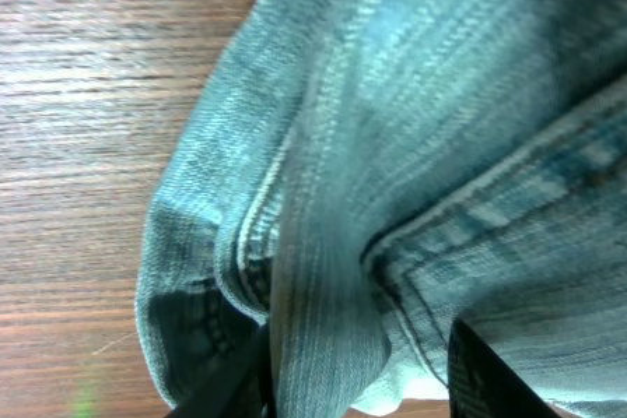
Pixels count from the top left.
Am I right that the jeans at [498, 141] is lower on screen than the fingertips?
no
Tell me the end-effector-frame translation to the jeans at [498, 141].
right: 0.024 meters, then up: 0.043 meters, then forward: 0.007 meters
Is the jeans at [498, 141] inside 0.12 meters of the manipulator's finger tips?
yes
